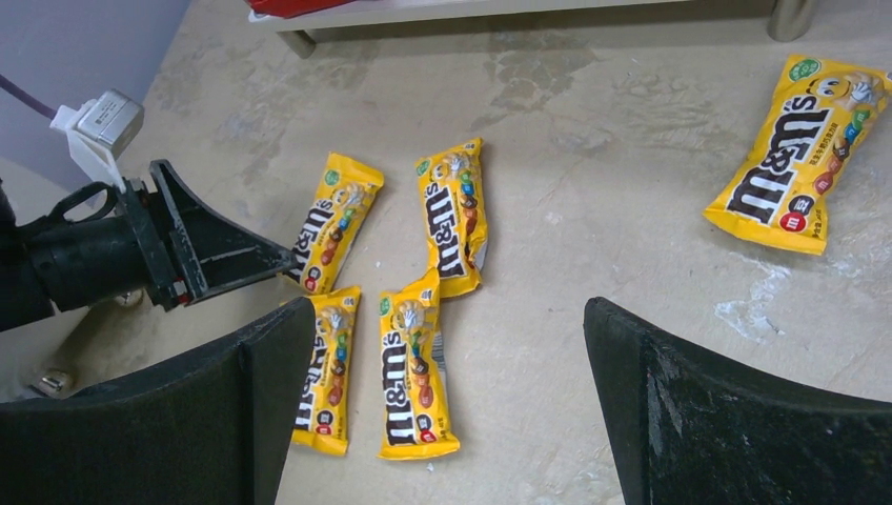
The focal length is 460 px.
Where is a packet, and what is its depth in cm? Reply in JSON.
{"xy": [828, 102], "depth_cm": 26.0}
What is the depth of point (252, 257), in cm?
35.4
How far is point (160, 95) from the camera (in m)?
0.62
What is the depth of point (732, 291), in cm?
27.8
